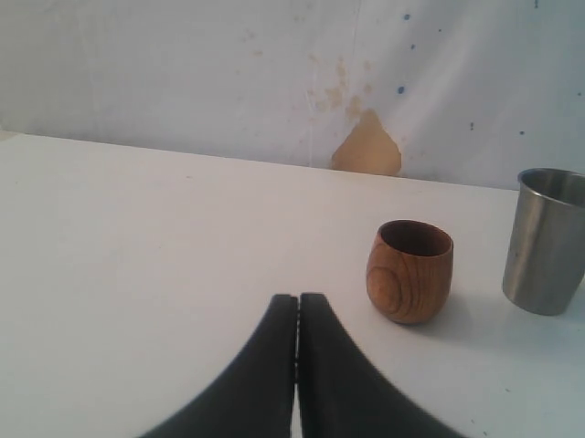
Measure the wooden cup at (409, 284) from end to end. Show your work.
True size: about 7.9 cm
Edge pixels: (409, 220), (409, 324)
Size in the image = 324 - 220 = 104 px
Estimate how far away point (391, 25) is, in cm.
52.8
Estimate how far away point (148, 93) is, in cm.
63.1
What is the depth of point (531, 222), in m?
0.333
